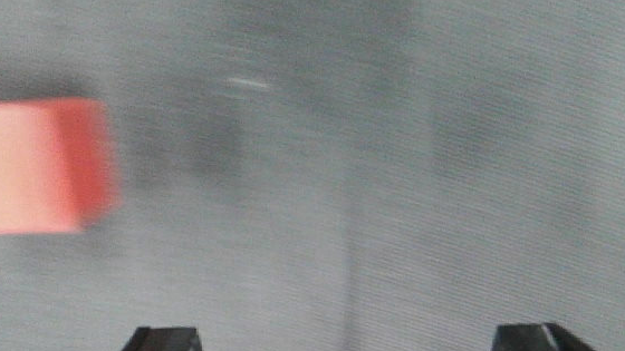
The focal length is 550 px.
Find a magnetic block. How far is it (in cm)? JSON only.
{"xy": [46, 166], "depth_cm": 14.8}
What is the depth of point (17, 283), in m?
0.196
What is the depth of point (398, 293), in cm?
19.6
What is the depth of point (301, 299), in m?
0.197
